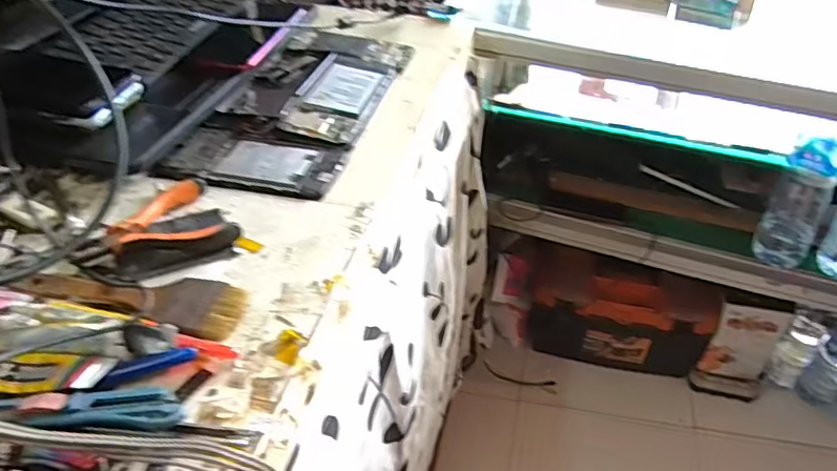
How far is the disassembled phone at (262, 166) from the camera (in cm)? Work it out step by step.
Opposite edges: (175, 149), (337, 177)
True size parallel to the image plane ~ 15.2 cm
Size in pixels = sqrt((337 - 175)**2 + (177 - 149)**2) = 164 px
Focal length ~ 590 px
Distance = focal length * true size / size in pixels = 590 * 15.2 / 164 = 54.7 cm
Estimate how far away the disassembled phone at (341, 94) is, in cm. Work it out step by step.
Opposite edges: (358, 59), (311, 139)
True size parallel to the image plane ~ 9.8 cm
Size in pixels = sqrt((358 - 311)**2 + (139 - 59)**2) = 93 px
Distance = focal length * true size / size in pixels = 590 * 9.8 / 93 = 62.2 cm
